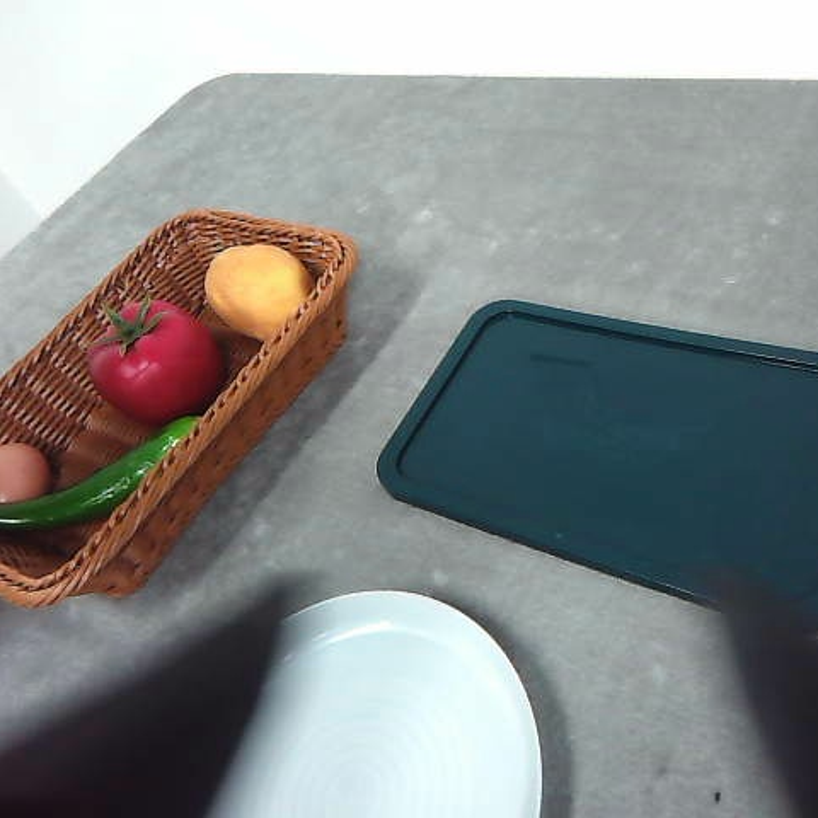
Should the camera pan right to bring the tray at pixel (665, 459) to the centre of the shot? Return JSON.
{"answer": "yes"}
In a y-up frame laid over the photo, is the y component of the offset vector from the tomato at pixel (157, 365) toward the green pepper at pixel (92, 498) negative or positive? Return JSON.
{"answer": "negative"}
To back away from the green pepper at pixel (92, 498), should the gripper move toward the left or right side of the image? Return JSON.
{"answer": "right"}
